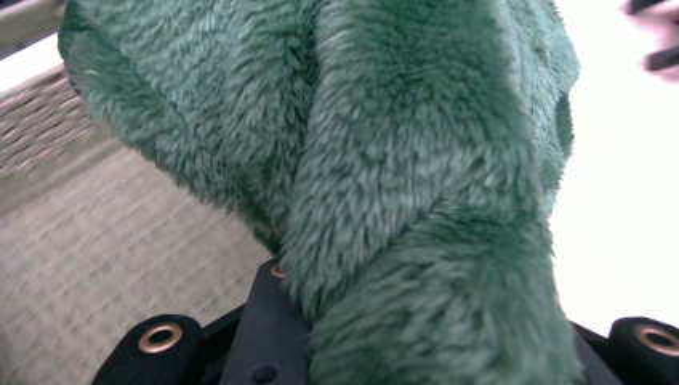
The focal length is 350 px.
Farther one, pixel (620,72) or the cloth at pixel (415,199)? I'd go with pixel (620,72).
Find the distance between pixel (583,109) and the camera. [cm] Approximately 36.0 centimeters.
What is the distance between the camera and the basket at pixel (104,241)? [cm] 26.9 centimeters, roughly.
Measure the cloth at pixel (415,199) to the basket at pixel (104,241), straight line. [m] About 0.285 meters.
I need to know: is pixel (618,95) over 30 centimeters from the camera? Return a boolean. true
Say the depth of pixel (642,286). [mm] Depth: 289 millimeters.
